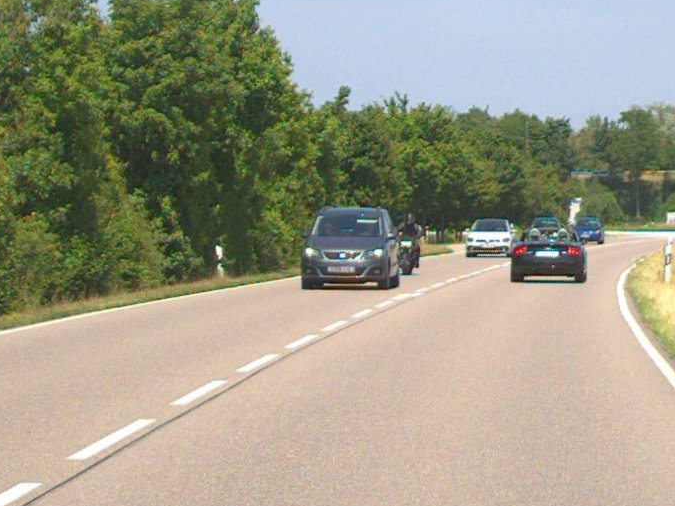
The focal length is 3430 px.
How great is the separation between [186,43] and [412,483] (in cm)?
6010

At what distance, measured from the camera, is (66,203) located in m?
63.0

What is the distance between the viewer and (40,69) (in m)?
63.9

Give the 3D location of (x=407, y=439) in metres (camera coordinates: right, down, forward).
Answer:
(0.47, 1.23, 22.84)

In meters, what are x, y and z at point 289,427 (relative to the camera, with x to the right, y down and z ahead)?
(-0.33, 1.20, 23.78)

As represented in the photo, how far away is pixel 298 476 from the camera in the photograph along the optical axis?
19595mm

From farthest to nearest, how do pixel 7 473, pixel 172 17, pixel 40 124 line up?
pixel 172 17, pixel 40 124, pixel 7 473

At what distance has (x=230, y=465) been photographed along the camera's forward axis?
20.4 meters

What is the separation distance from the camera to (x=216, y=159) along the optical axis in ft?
261

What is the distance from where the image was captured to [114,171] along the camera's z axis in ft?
212

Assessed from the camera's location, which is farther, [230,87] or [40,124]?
[230,87]

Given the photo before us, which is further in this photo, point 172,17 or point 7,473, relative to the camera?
point 172,17

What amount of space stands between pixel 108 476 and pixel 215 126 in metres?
59.9

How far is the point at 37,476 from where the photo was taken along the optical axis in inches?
767

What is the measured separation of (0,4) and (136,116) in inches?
146

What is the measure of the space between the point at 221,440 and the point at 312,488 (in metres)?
3.76

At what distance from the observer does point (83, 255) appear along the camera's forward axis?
205 ft

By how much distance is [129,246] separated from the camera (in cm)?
6569

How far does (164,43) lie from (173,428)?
55074 millimetres

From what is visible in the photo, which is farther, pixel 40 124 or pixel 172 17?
pixel 172 17

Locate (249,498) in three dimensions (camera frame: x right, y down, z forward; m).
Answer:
(-0.46, 1.29, 18.13)

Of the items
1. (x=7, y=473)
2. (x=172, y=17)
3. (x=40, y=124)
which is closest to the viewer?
(x=7, y=473)

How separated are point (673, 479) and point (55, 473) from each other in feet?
11.6
